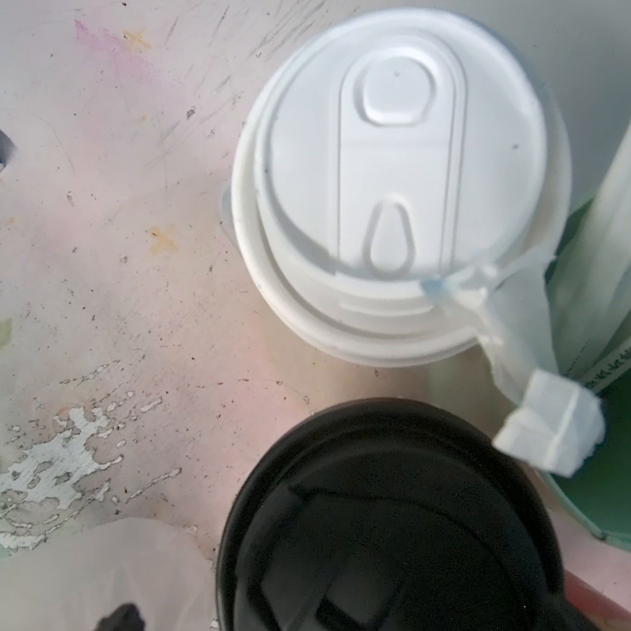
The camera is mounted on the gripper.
Q: Find the depth of the white-lidded cup. (in cm) Digits only.
A: 10.5
Q: Looking at the white-lidded cup, how wide is it in cm? Digits only.
A: 7.3
